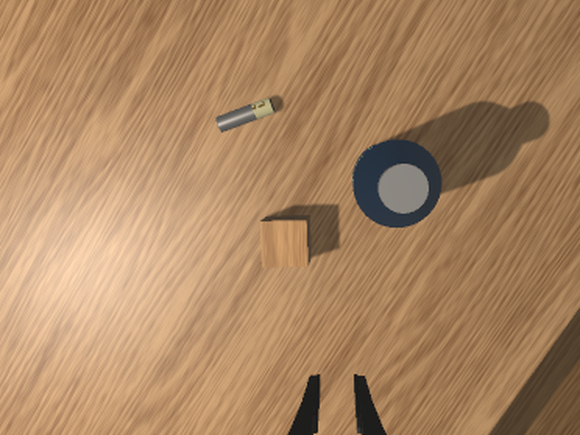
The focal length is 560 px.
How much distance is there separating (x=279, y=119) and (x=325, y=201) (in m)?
0.083

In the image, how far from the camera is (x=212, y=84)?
19.59 inches

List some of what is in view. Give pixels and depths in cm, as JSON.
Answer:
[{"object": "cube", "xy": [286, 240], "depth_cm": 46.7}, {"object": "bottle", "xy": [396, 183], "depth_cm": 33.3}, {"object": "battery", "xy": [245, 114], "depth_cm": 48.3}]

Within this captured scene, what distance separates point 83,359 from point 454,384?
35.1cm

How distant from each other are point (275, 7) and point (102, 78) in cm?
16.6

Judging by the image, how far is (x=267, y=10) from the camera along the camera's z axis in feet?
1.591

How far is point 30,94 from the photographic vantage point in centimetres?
51.6

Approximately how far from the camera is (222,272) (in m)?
0.517

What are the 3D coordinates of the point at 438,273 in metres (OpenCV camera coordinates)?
(0.135, 0.051, 0.495)

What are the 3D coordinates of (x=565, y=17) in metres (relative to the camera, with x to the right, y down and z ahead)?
(0.232, -0.168, 0.458)

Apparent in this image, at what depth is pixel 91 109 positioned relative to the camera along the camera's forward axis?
512 millimetres

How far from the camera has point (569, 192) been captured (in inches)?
18.67

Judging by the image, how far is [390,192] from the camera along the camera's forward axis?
13.17 inches

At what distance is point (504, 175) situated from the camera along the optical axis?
1.570 ft
